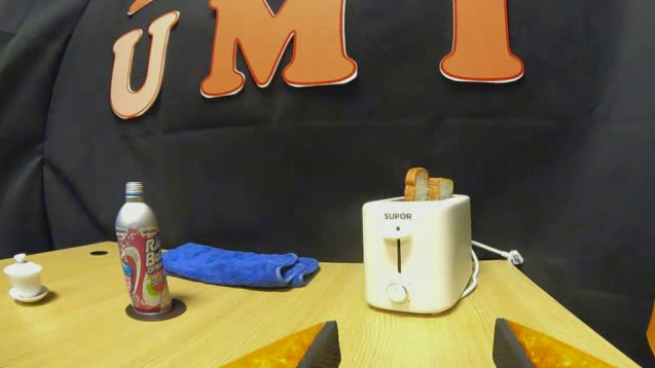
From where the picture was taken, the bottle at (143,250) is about 42.6 centimetres away.
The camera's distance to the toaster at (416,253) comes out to 40.5 centimetres.
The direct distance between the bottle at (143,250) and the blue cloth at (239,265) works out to 22.0 centimetres.
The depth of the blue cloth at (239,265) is 60.9 centimetres.
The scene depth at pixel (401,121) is 61.1 centimetres.
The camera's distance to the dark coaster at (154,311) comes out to 43.2 centimetres.
